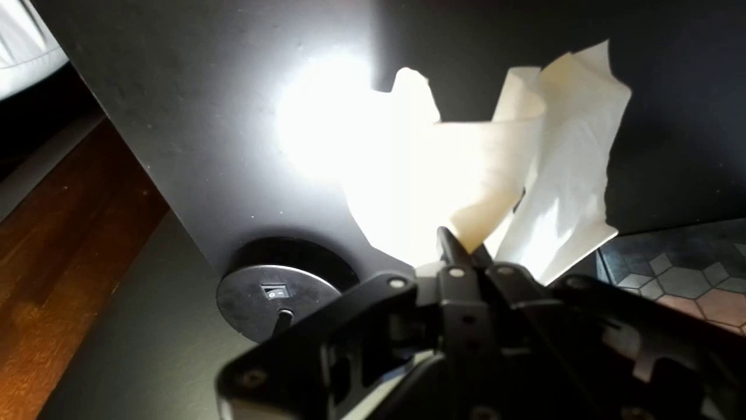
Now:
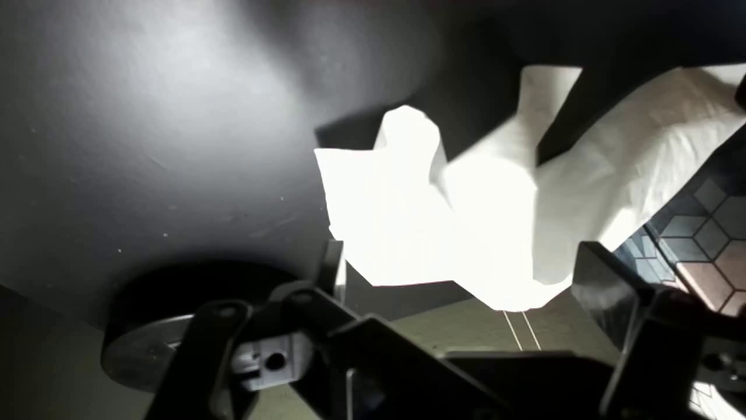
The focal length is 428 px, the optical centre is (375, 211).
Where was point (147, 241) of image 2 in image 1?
[269, 214]
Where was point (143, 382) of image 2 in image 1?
[235, 315]
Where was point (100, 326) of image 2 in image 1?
[219, 273]
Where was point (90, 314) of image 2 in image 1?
[217, 261]
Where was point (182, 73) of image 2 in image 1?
[320, 114]
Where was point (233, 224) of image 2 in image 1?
[322, 215]
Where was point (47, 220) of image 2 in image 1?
[223, 185]
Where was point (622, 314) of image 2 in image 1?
on the gripper
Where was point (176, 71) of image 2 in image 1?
[318, 113]
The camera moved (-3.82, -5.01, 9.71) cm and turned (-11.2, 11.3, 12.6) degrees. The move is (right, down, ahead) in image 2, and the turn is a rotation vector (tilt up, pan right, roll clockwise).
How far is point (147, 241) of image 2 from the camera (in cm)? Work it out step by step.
Same point in image 1: (269, 214)
Lens distortion: small
Without the rotation = (269, 214) rotated by (11.2, -11.3, -12.6) degrees = (166, 162)
Parallax in y = 162 − 241 = -79 px
Pixels from centre = 162 − 211 = -49 px
Depth = (focal length × move down − pixels from centre × move ahead) / parallax = (428 × (-5.01) − (-49) × 9.71) / (-79) = (-2144.28 − (-475.79)) / (-79) = -1668.49 / (-79) = 21.1 cm
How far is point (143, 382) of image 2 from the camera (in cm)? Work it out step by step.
Same point in image 1: (235, 315)
Lens distortion: small
Without the rotation = (235, 315) rotated by (11.2, -11.3, -12.6) degrees = (161, 273)
Parallax in y = 273 − 382 = -109 px
Pixels from centre = 273 − 211 = 62 px
Depth = (focal length × move down − pixels from centre × move ahead) / parallax = (428 × (-5.01) − 62 × 9.71) / (-109) = (-2144.28 − 602.02) / (-109) = -2746.3 / (-109) = 25.2 cm
